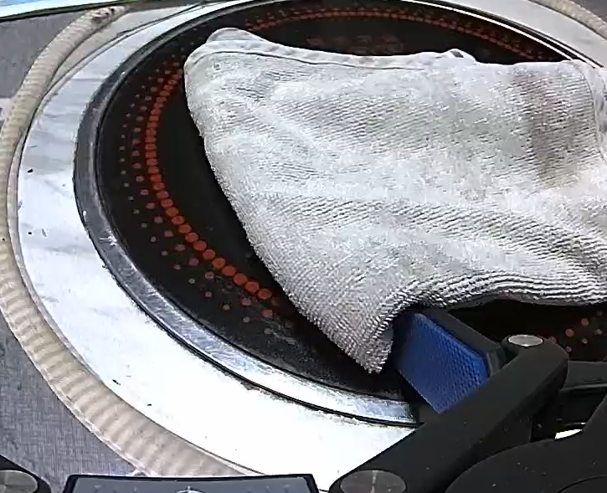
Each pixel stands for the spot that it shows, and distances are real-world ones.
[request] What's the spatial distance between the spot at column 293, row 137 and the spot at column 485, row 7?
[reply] 6.7 in
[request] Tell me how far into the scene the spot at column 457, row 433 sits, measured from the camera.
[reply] 3.1 in
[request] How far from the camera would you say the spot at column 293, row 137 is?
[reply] 7.8 in
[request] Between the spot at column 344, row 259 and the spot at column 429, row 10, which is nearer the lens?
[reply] The spot at column 344, row 259
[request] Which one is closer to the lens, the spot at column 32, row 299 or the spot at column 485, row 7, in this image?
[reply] The spot at column 32, row 299
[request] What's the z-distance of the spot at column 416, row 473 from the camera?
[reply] 2.8 in
